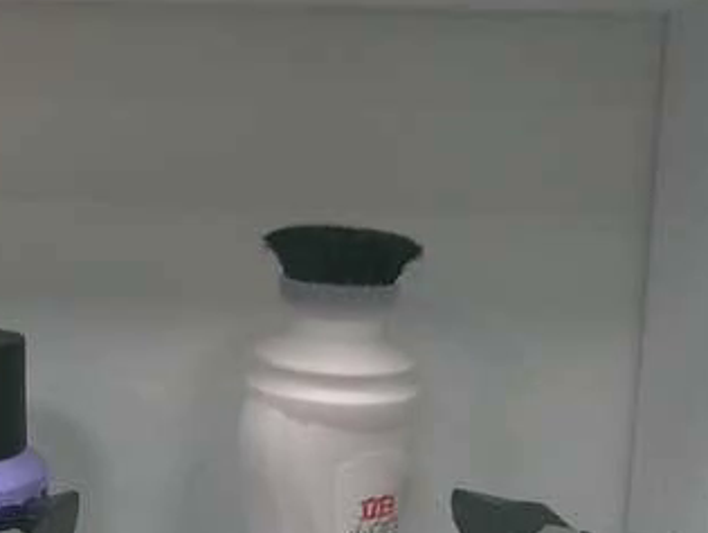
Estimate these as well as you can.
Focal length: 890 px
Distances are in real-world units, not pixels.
[request] Between point 34,214 and point 486,311, how far is it?
[reply] 125 millimeters
[request] Depth estimate for point 670,232, please.
[reply] 236 millimeters
[request] Tell me the distance from the viewpoint to point 95,354.
[reply] 233 millimeters
[request] how far is point 670,232 from point 630,192 in real life
[reply] 17 millimeters
[request] Looking at this photo, what's the depth of point 34,214?
[reply] 228 millimeters
